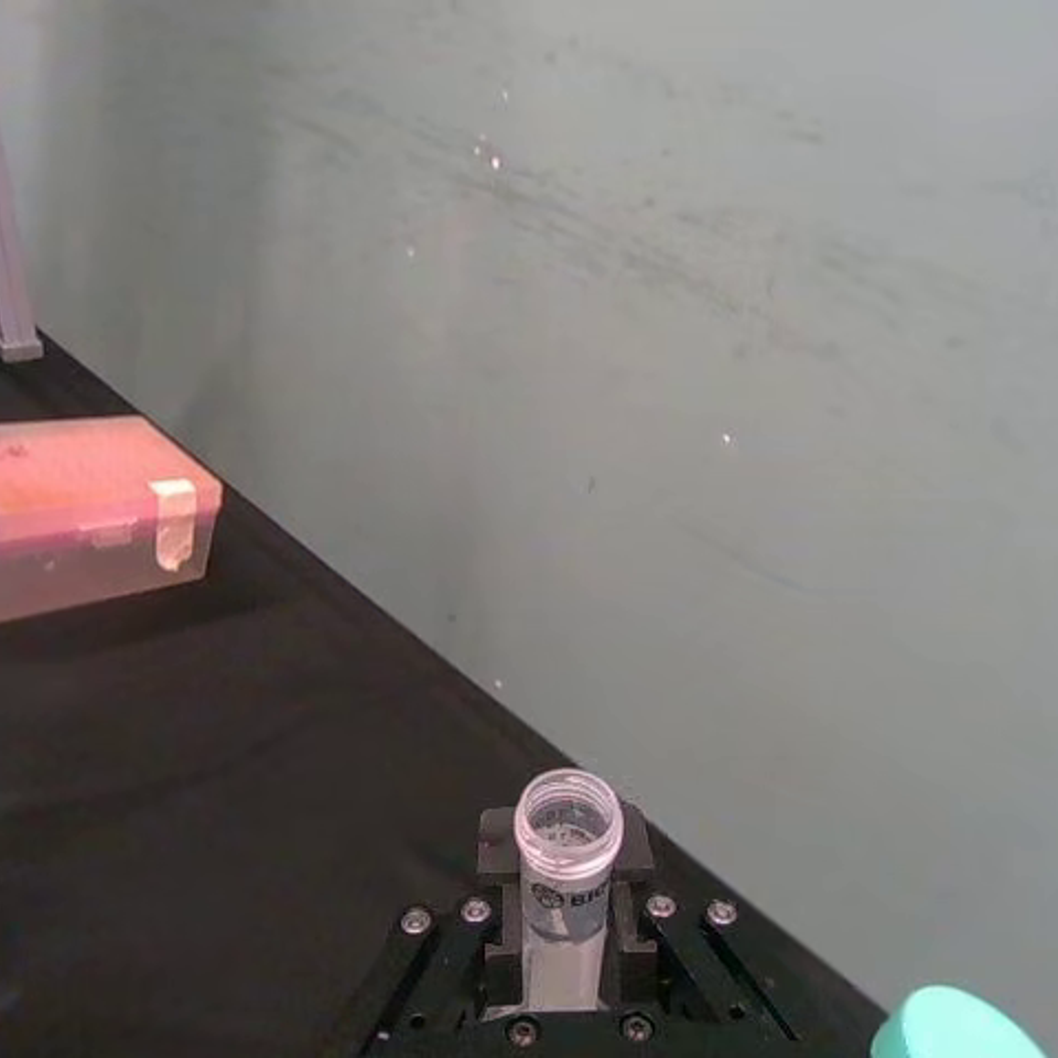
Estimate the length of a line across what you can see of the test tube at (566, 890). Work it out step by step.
Real span ~ 1.4 cm
Edges: (521, 890), (607, 890)
Span in the image = 607 - 521 = 86 px
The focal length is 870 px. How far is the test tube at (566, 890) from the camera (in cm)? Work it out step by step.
Depth = focal length * real span / span in the image = 870 * 1.4 / 86 = 14.2 cm
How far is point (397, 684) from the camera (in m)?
0.415
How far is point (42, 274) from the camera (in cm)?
133.1
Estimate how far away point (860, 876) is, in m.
0.714
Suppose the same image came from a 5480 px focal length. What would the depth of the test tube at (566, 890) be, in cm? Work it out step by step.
Depth = focal length * real span / span in the image = 5480 * 1.4 / 86 = 89.2 cm
